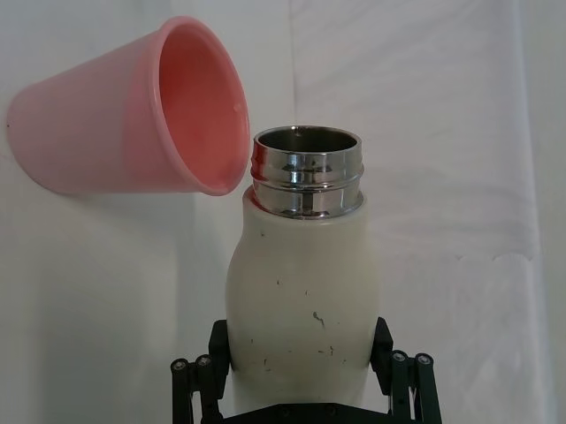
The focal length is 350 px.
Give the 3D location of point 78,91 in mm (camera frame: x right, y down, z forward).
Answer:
(-75, -45, 124)

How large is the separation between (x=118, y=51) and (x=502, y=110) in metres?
0.453

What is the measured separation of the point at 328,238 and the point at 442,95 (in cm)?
41.7

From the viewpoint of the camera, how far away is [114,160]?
12.5 cm

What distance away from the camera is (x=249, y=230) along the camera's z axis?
128mm

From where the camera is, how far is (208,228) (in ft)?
0.920

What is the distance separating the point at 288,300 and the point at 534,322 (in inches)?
16.69

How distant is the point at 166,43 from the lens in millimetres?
132

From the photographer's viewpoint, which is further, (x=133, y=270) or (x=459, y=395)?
(x=459, y=395)

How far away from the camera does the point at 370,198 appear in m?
0.482

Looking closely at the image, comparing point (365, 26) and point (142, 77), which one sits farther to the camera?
point (365, 26)

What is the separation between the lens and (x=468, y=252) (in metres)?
0.436

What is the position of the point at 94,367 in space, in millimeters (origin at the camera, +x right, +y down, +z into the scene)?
(-95, 75, 172)

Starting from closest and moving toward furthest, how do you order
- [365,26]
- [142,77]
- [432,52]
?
[142,77]
[432,52]
[365,26]

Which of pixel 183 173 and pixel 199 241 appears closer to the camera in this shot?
pixel 183 173

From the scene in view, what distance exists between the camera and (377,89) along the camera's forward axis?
48.2 centimetres

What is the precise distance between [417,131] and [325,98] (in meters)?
0.141

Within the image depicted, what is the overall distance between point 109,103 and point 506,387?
508 mm

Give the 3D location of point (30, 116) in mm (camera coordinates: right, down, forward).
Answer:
(-101, -40, 136)

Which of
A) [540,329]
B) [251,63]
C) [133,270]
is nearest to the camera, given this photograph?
[133,270]

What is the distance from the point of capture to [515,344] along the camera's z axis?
41.7 centimetres

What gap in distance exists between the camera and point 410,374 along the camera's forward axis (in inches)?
5.63

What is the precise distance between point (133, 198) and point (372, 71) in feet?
1.313
